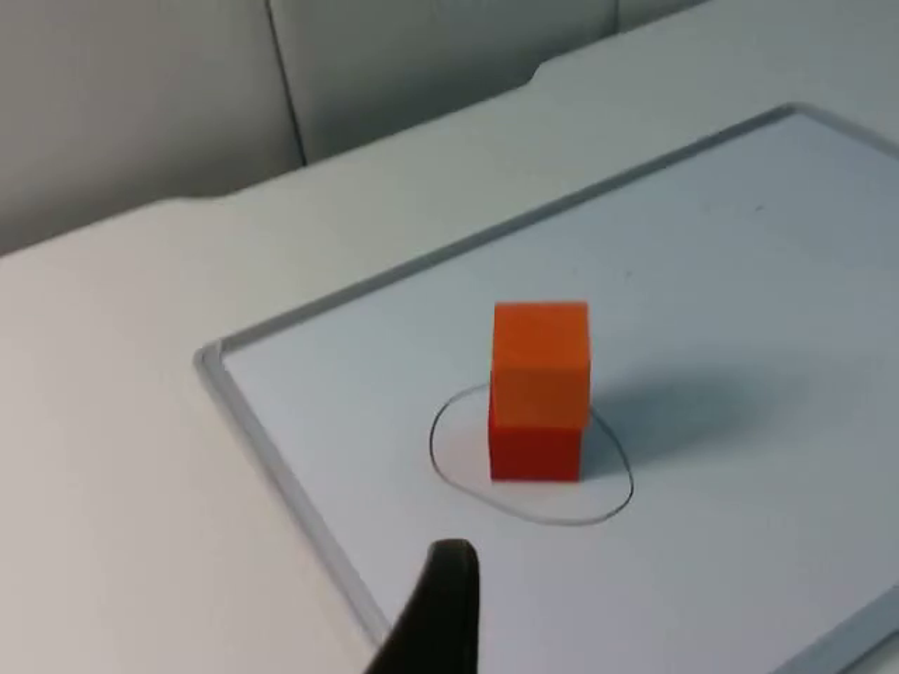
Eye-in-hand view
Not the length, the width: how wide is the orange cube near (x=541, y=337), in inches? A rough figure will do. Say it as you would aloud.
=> Two inches
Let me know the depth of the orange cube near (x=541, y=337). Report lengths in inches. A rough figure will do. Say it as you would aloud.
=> Seventeen inches
